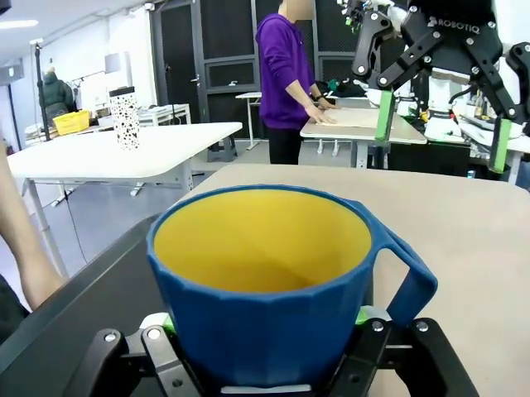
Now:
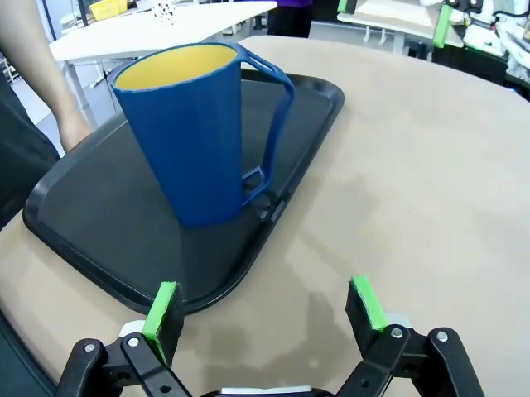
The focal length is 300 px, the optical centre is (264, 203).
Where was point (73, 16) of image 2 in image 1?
[36, 127]
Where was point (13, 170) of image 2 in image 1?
out of view
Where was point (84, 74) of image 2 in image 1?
[46, 192]
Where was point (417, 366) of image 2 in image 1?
on the gripper
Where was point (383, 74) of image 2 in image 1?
[387, 198]
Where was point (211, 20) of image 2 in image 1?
[177, 144]
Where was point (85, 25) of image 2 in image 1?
[48, 139]
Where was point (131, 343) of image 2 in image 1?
on the gripper
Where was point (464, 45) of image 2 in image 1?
[428, 140]
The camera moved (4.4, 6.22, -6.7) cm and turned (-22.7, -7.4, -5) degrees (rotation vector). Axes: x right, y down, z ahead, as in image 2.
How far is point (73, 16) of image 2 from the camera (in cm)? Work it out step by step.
Same point in image 1: (36, 127)
Lens distortion: too large to triangulate
Depth by eye ≈ 238.8 cm
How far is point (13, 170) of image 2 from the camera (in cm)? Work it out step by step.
Same point in image 1: out of view, so can't triangulate
Depth by eye ≈ 26.9 cm
